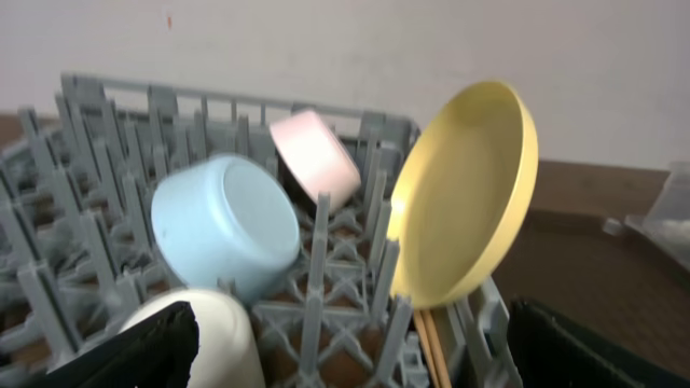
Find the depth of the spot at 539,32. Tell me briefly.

555 mm from the camera.

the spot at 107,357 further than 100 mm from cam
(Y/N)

N

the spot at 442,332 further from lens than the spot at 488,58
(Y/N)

N

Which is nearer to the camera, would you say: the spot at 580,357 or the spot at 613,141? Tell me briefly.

Going with the spot at 580,357.

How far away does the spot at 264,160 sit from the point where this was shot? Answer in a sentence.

The spot at 264,160 sits about 475 mm away.

